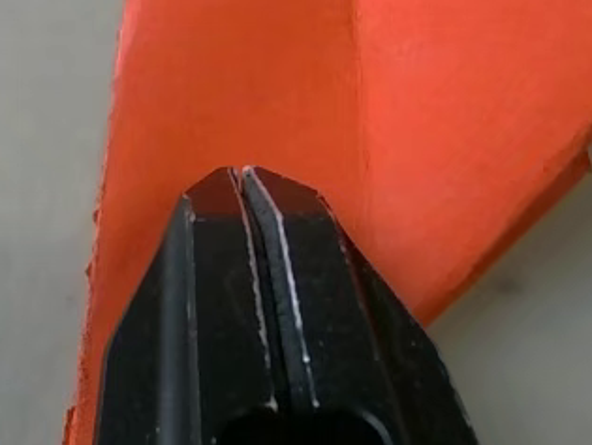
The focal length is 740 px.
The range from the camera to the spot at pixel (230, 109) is 0.105 meters.
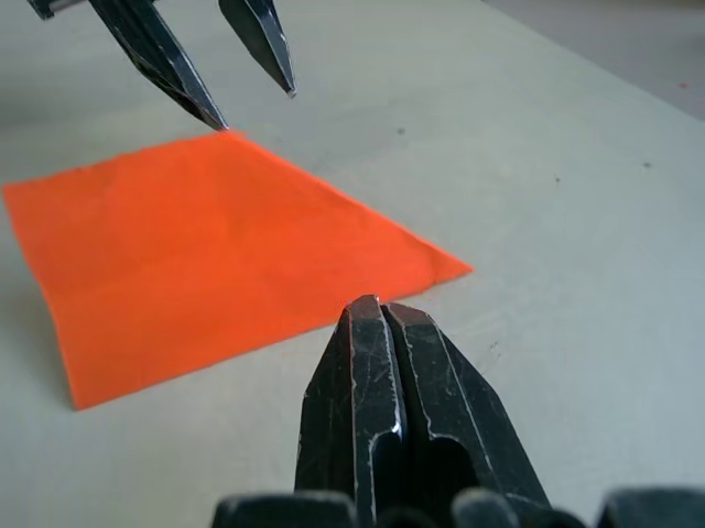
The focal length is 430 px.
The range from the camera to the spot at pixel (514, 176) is 0.213 meters.
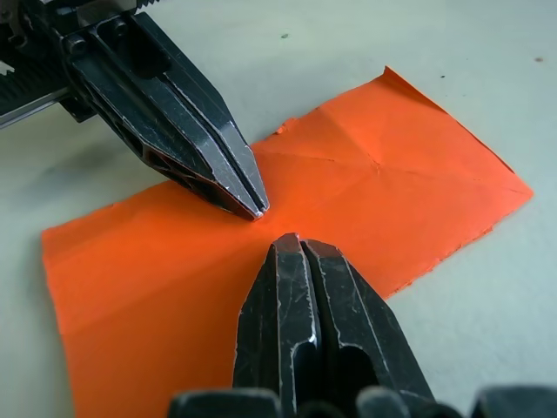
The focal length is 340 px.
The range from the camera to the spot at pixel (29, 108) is 0.115 meters.
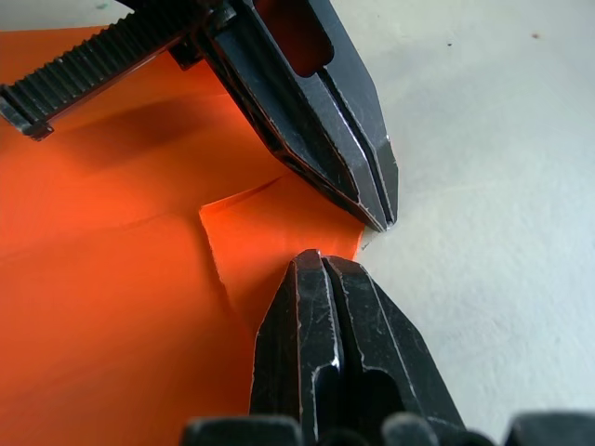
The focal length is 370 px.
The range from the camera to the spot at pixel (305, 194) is 0.116 meters.
